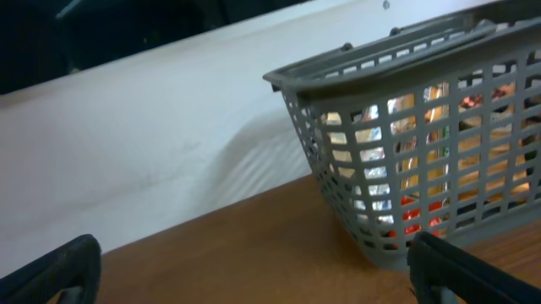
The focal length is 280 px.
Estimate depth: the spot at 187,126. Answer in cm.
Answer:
60.2 cm
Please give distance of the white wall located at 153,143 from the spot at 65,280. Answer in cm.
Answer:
56.0 cm
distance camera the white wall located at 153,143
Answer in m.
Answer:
0.596 m
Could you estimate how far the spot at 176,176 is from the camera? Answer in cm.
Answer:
62.7 cm
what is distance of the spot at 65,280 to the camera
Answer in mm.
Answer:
75 mm
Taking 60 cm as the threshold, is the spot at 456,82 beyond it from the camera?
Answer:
no
